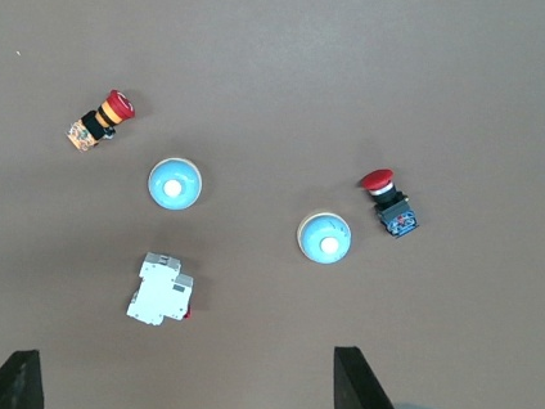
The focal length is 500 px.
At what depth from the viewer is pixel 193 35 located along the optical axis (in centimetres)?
56.3

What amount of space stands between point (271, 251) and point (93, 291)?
9.20 inches

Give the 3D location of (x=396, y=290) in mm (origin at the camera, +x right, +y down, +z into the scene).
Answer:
(156, 108, 661)

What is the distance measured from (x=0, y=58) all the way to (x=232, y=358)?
1.549 ft

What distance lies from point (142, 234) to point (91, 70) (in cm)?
20.9

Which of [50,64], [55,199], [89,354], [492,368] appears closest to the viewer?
[50,64]

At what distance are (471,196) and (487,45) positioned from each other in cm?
18.1

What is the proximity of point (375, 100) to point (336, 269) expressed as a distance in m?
0.215

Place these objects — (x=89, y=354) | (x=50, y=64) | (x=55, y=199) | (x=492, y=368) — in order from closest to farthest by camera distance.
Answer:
1. (x=50, y=64)
2. (x=55, y=199)
3. (x=89, y=354)
4. (x=492, y=368)

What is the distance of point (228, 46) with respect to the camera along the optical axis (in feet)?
1.871

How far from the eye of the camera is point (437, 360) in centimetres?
68.9

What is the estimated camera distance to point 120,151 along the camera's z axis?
0.586 m

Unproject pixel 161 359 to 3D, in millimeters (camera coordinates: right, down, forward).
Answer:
(-147, 203, 653)

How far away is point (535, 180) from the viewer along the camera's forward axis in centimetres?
64.4

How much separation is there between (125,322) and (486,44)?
1.832ft

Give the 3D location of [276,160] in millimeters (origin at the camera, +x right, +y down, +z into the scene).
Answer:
(4, -54, 608)

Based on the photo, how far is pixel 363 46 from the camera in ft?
1.922

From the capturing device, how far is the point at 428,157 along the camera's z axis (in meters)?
0.624

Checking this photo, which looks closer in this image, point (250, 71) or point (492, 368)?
point (250, 71)

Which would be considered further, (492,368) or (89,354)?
(492,368)

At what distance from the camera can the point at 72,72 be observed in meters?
0.559

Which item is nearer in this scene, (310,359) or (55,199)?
(55,199)

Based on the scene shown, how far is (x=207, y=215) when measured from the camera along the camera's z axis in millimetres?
615
